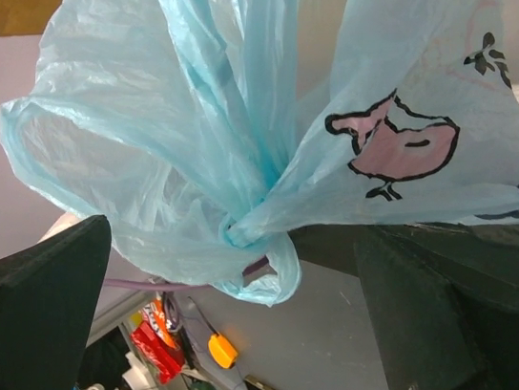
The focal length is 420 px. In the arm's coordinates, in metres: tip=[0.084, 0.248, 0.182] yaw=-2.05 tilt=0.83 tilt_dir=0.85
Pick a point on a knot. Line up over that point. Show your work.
Knot: at (251, 229)
Spot straight below the gripper: (239, 219)
Gap right in the picture ≈ 0.006 m
Gap up in the picture ≈ -0.001 m
Picture right, in the arm's axes = (cos(yaw), sin(yaw)) = (cos(-2.05), sin(-2.05)) = (-0.461, -0.887)
Picture up, in the arm's axes = (-sin(yaw), cos(yaw)) = (0.887, -0.461)
Move = gap right * picture right + gap up * picture up = 0.006 * (-0.461, -0.887) + (-0.001) * (0.887, -0.461) = (-0.004, -0.005) m
Target = tip + move = (0.084, 0.248) + (-0.004, -0.005) = (0.080, 0.243) m
Length of the move = sqrt((-0.004)^2 + (-0.005)^2) = 0.006 m
Lined up to begin with (within 0.02 m)? 0.006 < 0.02, so yes
